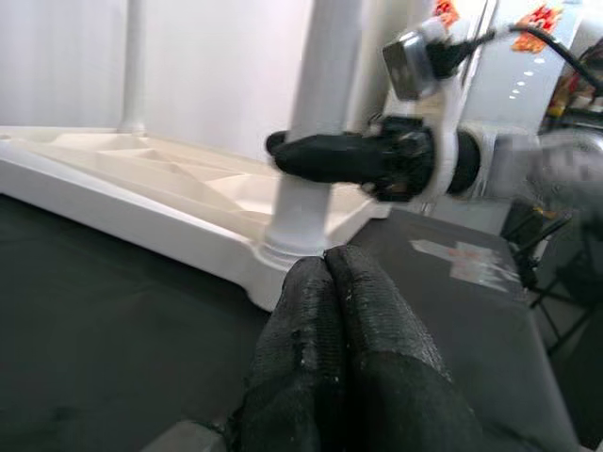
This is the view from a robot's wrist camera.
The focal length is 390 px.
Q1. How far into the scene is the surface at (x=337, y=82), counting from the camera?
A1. 23.0 centimeters

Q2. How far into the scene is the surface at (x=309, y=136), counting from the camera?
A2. 23.7 centimeters

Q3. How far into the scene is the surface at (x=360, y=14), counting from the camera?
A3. 22.3 centimeters

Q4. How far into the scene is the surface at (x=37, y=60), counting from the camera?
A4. 62.2 centimeters

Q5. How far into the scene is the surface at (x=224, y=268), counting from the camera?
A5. 29.2 centimeters

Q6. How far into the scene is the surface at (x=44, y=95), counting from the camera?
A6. 64.9 centimeters

